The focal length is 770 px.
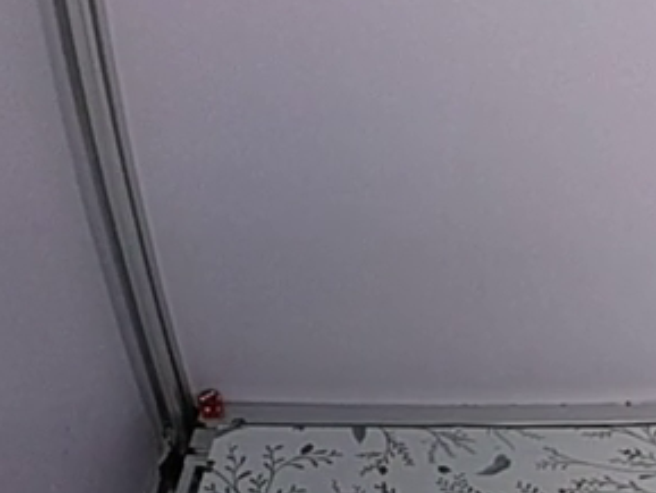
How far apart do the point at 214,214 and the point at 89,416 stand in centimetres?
16.6

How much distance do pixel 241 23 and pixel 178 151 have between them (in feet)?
0.33

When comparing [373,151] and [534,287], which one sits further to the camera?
[534,287]

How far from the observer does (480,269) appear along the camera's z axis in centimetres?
54.1

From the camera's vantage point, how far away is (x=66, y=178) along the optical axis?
49.1 cm

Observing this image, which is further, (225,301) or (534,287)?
(225,301)

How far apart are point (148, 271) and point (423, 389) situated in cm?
23.3

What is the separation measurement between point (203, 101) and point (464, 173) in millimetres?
179

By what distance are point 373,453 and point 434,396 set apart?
0.08 meters

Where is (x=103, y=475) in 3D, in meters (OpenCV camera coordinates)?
(-0.164, 0.160, 0.523)

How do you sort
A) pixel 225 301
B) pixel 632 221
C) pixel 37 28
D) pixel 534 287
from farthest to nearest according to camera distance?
pixel 225 301 > pixel 534 287 > pixel 632 221 > pixel 37 28

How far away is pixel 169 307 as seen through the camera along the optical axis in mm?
594

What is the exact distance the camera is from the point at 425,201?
520 millimetres

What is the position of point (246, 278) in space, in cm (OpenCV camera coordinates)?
(-6.0, 2.3, 57.2)

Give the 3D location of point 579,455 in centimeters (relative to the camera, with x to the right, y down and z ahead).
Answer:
(18.3, 15.1, 52.8)

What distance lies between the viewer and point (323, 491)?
52.9 cm

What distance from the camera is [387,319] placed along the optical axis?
22.59 inches

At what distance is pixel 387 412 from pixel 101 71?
12.98 inches

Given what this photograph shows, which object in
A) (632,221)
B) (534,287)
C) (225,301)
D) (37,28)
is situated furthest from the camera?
(225,301)

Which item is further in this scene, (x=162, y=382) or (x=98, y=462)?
(x=162, y=382)

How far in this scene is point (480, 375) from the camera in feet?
1.93

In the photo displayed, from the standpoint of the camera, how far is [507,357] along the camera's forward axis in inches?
22.74

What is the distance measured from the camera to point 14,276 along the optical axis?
0.43 m
